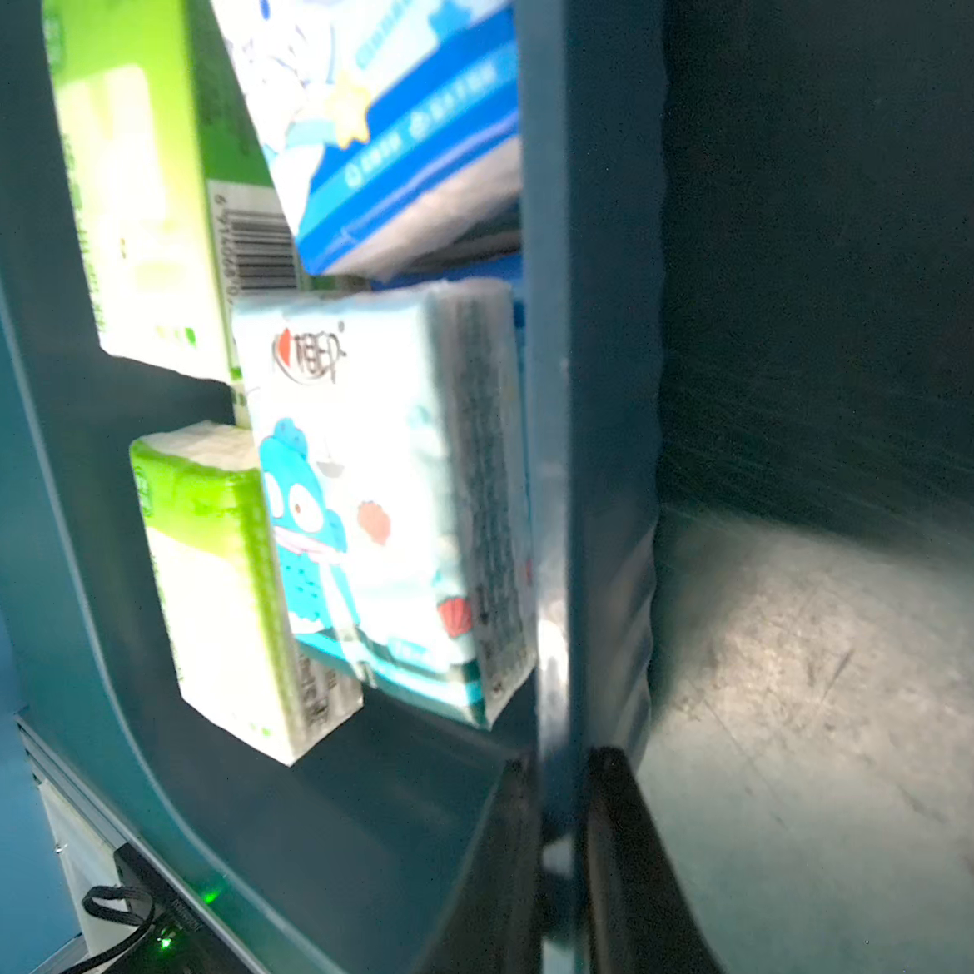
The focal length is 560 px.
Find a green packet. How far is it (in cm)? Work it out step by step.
Location: (245, 674)
Endpoints: (159, 433), (299, 756)
Span in pixels = sqrt((299 - 159)^2 + (756 - 433)^2) = 352 px
Real span ≈ 8.3 cm
Distance = focal length * real span / span in pixels = 560 * 8.3 / 352 = 13.2 cm
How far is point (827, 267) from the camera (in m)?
0.102
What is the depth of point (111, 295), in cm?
12.8
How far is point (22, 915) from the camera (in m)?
0.545
